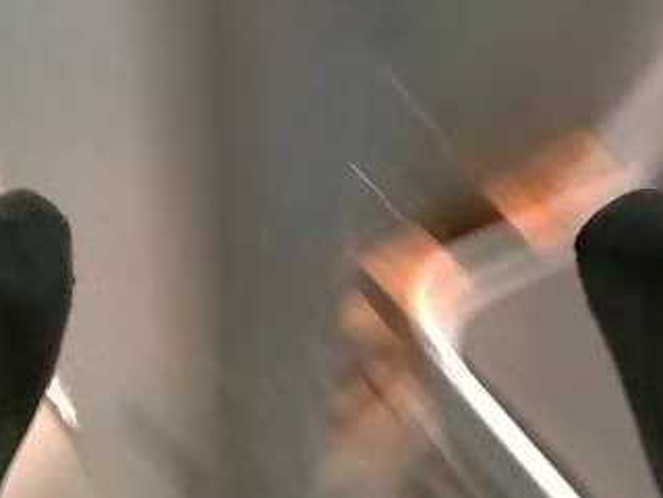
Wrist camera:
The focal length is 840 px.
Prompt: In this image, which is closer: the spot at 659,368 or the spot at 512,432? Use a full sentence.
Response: Of the two, the spot at 659,368 and the spot at 512,432, the one nearest the camera is the spot at 659,368.

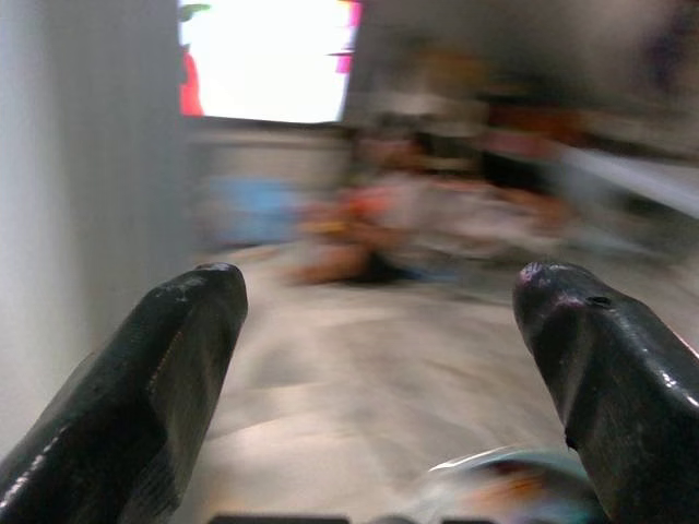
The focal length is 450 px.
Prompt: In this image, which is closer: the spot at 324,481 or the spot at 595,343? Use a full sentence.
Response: Of the two, the spot at 324,481 and the spot at 595,343, the one nearest the camera is the spot at 595,343.

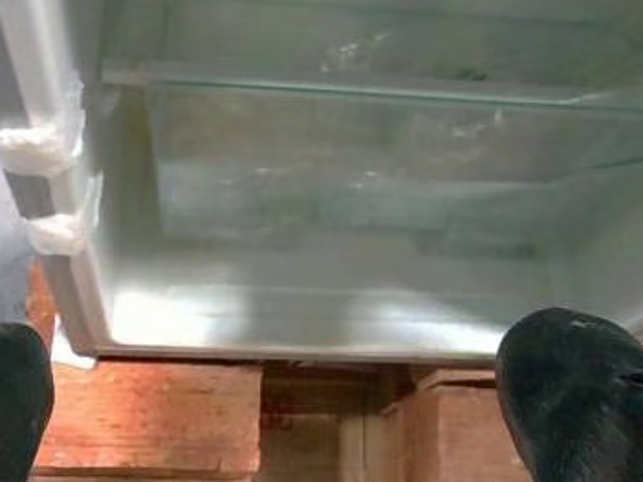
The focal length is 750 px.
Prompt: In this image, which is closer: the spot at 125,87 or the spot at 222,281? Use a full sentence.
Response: Of the two, the spot at 125,87 and the spot at 222,281, the one nearest the camera is the spot at 125,87.

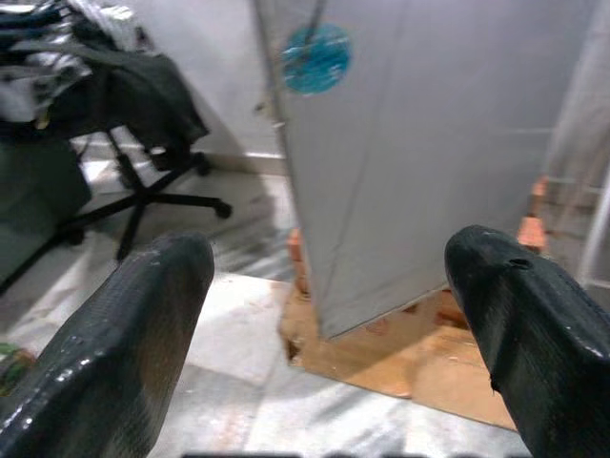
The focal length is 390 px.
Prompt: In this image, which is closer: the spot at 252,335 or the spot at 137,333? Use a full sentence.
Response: Of the two, the spot at 252,335 and the spot at 137,333, the one nearest the camera is the spot at 137,333.

